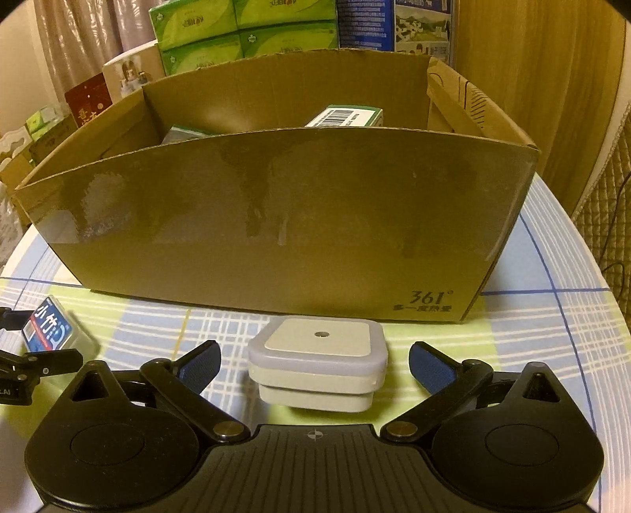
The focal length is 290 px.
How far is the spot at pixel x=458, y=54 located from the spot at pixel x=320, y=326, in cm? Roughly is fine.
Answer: Around 57 centimeters
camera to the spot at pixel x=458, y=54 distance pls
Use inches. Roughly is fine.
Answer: Around 15 inches
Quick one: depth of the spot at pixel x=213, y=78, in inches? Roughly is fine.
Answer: Around 10 inches
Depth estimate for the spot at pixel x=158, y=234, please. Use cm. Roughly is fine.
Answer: Around 15 centimeters
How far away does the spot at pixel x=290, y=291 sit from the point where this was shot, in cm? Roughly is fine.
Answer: Around 17 centimeters
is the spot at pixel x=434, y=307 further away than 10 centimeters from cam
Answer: Yes
